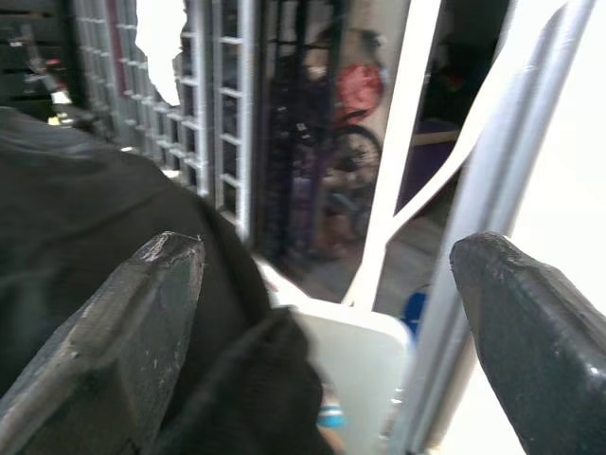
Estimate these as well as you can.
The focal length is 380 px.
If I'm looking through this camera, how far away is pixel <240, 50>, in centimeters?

Around 94.4 centimeters.

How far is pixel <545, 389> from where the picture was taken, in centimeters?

About 6.6 centimeters from the camera.

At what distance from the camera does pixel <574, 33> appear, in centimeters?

It's 45.5 centimeters away.

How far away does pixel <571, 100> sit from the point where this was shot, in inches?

19.7 inches, roughly.

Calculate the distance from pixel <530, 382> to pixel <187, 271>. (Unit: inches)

Around 2.9 inches, point to point.

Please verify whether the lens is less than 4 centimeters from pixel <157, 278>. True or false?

False.

